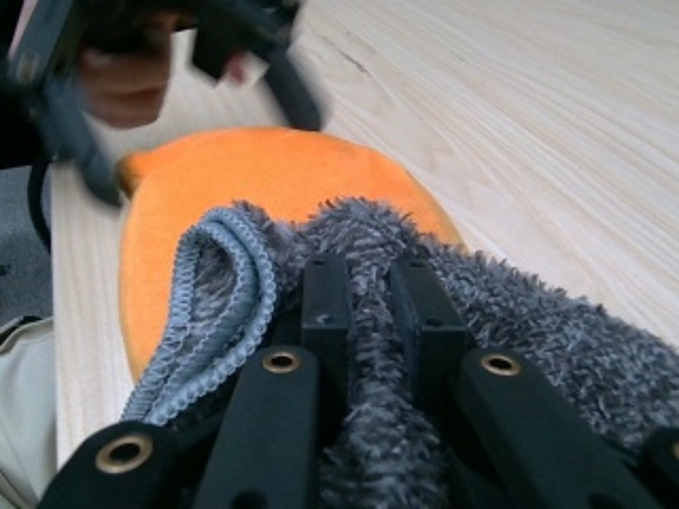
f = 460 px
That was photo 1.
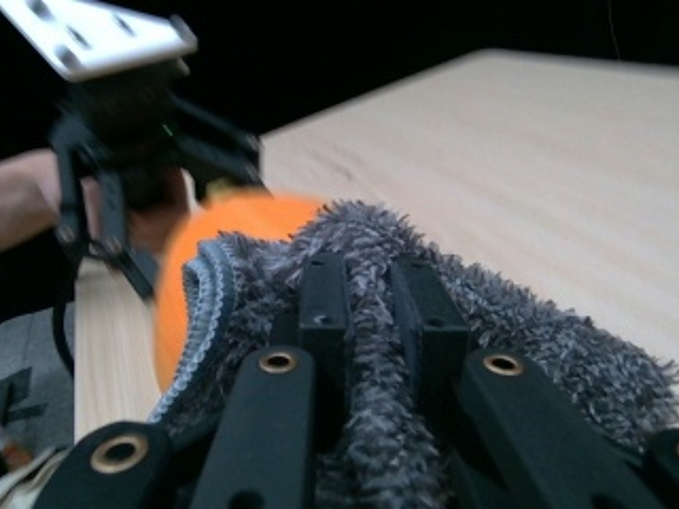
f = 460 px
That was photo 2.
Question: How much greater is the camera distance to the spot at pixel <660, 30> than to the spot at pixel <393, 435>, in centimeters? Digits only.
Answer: 123.1

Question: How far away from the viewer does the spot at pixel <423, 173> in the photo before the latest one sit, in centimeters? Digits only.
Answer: 29.7

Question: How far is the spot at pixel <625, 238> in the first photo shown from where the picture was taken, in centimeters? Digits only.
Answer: 24.8

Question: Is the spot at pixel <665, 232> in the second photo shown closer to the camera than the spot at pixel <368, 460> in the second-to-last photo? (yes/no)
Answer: no

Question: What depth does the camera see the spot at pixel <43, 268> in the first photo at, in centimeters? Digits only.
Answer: 123.3

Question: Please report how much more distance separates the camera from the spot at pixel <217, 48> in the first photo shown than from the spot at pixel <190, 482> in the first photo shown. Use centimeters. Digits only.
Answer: 12.7

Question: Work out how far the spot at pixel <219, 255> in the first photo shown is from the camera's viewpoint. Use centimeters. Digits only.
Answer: 10.0

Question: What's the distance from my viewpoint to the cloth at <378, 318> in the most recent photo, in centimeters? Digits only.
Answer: 9.1

